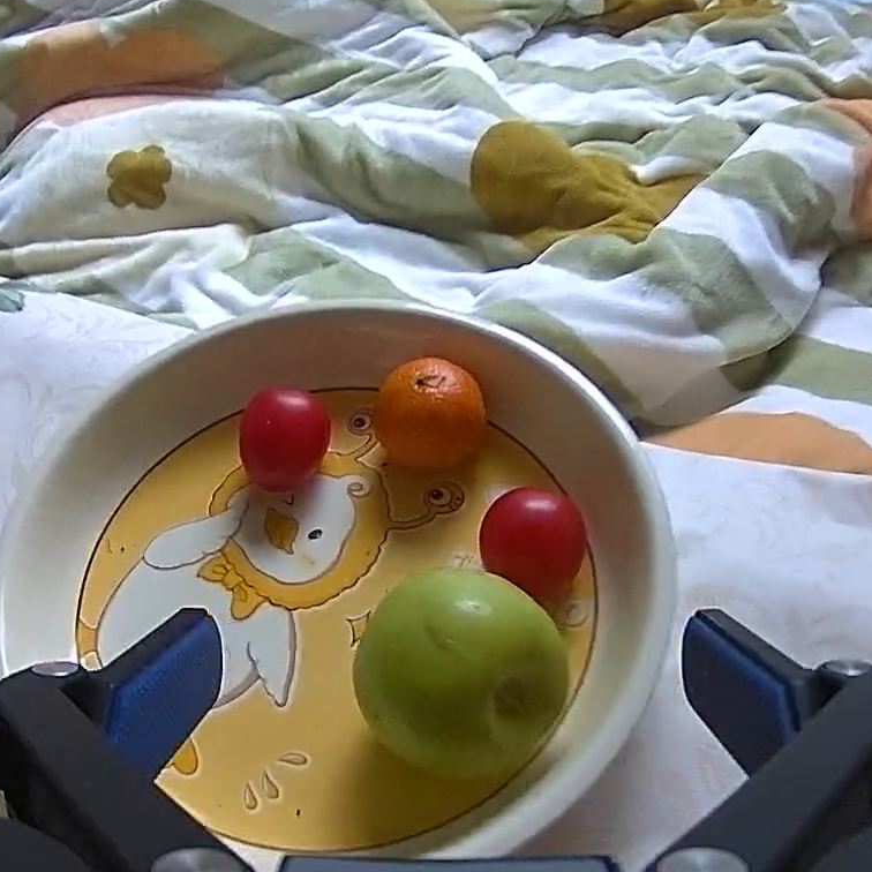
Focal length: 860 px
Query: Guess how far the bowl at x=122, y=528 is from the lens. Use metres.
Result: 0.27
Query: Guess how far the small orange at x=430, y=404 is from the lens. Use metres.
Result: 0.26
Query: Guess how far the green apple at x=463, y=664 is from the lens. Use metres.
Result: 0.19
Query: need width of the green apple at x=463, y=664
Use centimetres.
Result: 5
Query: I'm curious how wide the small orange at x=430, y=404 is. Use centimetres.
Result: 4
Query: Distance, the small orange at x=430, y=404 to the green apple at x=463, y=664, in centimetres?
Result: 10
